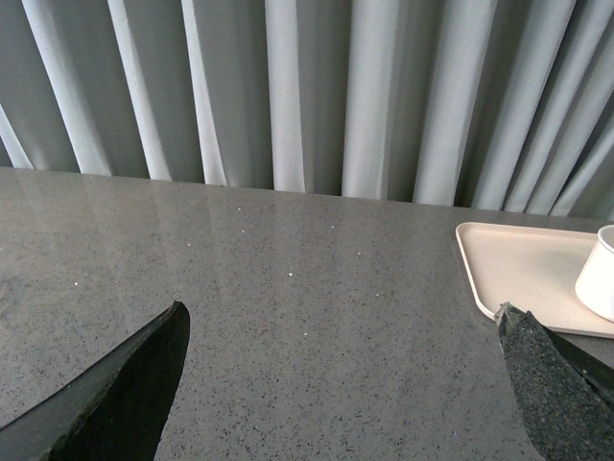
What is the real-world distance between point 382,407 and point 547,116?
0.497 metres

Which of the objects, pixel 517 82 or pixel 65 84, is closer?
pixel 517 82

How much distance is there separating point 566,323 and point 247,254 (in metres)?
0.406

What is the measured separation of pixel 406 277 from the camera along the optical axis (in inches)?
20.02

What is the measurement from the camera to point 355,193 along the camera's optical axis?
27.82 inches

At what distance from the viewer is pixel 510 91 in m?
0.569

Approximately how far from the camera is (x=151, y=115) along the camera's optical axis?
0.675 meters

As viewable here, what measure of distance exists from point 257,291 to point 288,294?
1.54 inches

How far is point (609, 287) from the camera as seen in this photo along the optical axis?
0.420 m

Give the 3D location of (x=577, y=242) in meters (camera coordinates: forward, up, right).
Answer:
(0.584, -0.010, 0.418)

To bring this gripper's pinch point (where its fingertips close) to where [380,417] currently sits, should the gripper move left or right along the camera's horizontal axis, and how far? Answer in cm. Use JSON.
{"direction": "right", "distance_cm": 5.7}

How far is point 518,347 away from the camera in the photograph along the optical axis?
9.1 cm

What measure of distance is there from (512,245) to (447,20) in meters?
0.337

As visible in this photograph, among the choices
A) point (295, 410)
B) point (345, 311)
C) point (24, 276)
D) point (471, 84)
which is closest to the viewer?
point (295, 410)

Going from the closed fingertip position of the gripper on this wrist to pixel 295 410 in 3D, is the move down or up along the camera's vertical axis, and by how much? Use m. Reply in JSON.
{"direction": "down", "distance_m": 0.134}

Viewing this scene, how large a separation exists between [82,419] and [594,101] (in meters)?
0.694

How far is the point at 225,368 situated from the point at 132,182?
0.531 metres

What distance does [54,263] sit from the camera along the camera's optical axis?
0.529 meters

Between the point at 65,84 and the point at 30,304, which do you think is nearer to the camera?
the point at 30,304

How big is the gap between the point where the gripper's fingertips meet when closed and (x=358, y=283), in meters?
0.400

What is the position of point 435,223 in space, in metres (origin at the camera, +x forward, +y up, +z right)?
(0.634, 0.021, 0.214)

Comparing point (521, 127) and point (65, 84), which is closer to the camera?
point (521, 127)

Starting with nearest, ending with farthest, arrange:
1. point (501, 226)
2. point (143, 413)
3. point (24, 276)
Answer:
point (143, 413) < point (24, 276) < point (501, 226)

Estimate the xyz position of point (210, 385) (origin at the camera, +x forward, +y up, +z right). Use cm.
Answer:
(36.0, -14.1, -9.0)

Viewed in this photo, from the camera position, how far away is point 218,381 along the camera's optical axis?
36.4 cm

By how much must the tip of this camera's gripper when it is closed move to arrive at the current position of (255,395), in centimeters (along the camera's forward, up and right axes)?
(25.0, -12.5, -5.5)

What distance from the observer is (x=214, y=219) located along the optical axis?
2.101 ft
